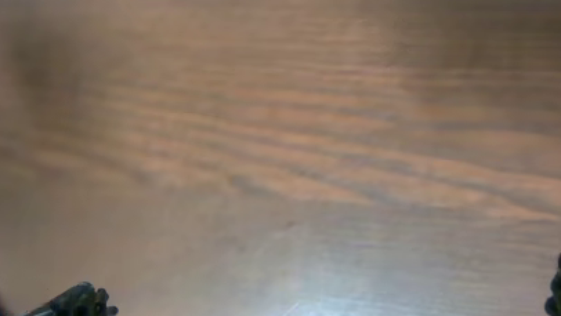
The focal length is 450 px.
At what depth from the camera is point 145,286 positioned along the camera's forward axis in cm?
32.8

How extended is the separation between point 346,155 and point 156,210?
14.4 centimetres

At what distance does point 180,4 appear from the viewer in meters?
0.345

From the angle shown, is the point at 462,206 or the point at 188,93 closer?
the point at 462,206

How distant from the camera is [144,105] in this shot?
34.5 cm

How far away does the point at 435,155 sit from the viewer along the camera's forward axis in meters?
0.273

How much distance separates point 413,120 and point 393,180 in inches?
1.58

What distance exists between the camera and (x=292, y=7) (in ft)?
1.034

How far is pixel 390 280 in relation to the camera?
0.274m

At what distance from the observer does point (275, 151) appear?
1.008ft

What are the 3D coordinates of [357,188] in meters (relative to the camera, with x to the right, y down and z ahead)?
(0.050, 0.019, 0.287)

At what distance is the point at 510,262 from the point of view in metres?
0.253

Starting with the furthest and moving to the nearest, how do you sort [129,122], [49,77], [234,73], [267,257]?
[49,77] → [129,122] → [234,73] → [267,257]

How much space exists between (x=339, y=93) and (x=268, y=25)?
0.073 metres

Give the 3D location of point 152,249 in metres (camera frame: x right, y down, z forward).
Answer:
(-0.091, 0.065, 0.329)

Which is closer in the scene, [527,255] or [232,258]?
[527,255]

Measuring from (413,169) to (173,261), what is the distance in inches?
6.99

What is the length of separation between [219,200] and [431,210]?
0.143m

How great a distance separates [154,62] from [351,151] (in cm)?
16.8

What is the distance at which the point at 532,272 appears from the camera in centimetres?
24.9

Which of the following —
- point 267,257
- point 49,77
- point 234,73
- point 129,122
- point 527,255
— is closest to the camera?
point 527,255

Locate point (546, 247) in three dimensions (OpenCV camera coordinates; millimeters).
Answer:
(153, 52, 248)

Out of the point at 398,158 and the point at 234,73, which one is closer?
the point at 398,158
